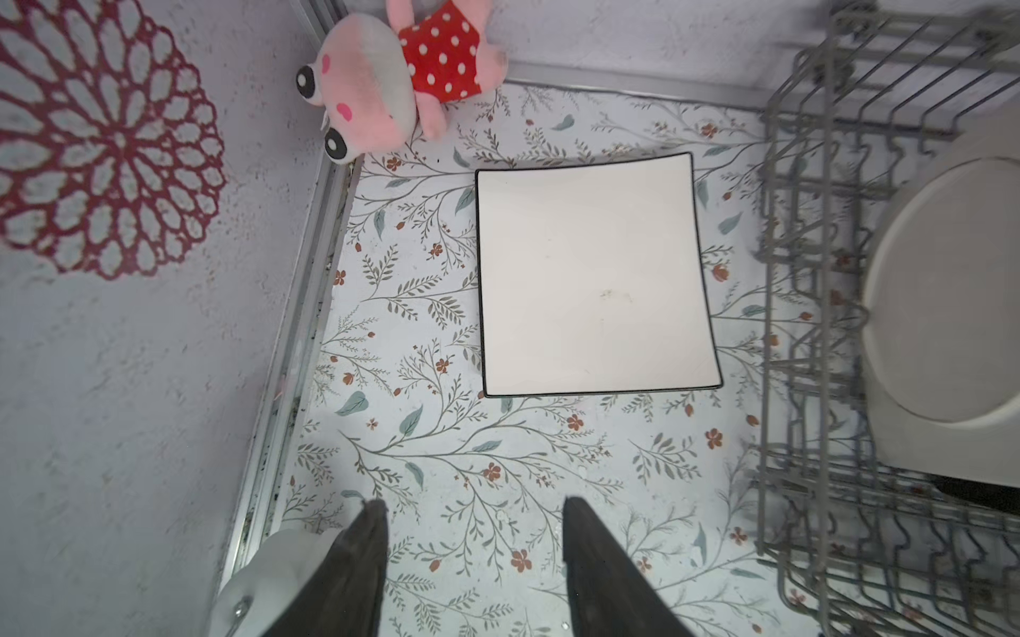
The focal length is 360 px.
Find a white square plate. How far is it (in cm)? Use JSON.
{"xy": [589, 253], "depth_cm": 36.5}
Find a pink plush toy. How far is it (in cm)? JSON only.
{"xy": [384, 69], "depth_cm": 33.2}
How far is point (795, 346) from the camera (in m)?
0.339
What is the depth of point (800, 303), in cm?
34.6
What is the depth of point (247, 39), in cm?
32.1
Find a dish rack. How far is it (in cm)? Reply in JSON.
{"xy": [890, 558], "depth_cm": 30.6}
